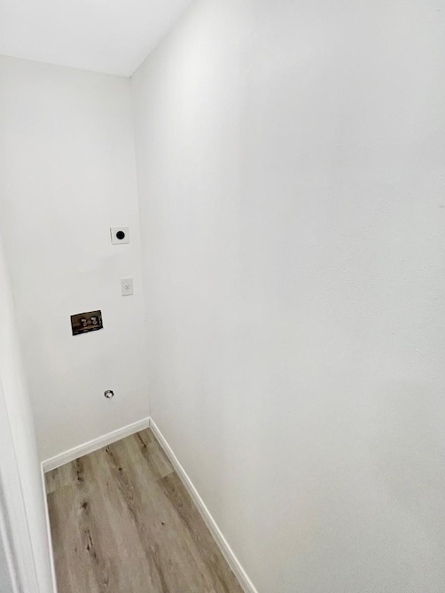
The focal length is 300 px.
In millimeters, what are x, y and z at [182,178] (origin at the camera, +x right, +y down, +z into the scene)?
(-185, -543, 1296)

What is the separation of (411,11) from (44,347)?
6.70 feet

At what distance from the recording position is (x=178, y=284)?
5.01 ft

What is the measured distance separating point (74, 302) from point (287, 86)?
1606 mm

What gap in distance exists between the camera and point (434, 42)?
497mm

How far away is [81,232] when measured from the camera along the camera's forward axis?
1.70 m

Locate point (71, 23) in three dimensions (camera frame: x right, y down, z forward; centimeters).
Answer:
(-63, -114, 111)

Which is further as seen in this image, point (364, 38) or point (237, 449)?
point (237, 449)

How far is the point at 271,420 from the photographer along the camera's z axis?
3.53 feet

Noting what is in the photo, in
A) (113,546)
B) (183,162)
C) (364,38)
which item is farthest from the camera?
(113,546)

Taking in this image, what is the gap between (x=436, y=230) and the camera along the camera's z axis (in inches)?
22.0

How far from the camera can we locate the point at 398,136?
1.88ft

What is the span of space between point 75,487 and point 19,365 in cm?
104

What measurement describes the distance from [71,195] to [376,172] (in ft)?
5.20

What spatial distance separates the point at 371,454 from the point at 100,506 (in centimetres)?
165

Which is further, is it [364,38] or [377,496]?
[377,496]

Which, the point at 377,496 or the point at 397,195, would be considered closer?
the point at 397,195

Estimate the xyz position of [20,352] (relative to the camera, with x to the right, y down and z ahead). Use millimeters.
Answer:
(-1066, 283, 1563)

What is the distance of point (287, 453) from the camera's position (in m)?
1.04

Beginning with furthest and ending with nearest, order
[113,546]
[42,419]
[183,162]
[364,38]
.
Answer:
[42,419], [113,546], [183,162], [364,38]

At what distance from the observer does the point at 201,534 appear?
164cm

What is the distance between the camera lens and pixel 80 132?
1557 millimetres

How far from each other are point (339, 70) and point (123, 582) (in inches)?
82.2
